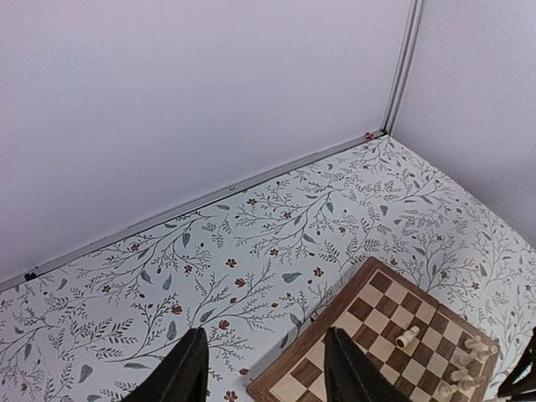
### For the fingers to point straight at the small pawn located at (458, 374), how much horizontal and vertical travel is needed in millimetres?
right by 267 millimeters / down by 256 millimeters

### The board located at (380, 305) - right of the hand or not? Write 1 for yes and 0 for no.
1

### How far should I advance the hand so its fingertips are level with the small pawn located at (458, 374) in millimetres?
86 millimeters

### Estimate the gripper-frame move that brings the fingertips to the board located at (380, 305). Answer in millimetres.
right by 168 millimeters / down by 218 millimeters / forward by 210 millimeters

